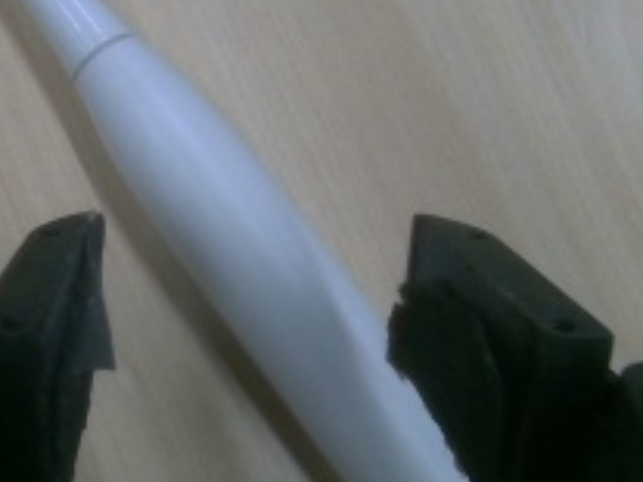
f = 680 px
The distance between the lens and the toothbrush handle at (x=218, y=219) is 130 mm.
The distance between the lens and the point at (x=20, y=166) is 137 mm.
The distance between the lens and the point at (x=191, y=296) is 145 mm.
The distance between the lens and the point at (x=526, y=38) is 184 mm.
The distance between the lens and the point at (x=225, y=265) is 131 mm.
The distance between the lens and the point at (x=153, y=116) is 130 mm.
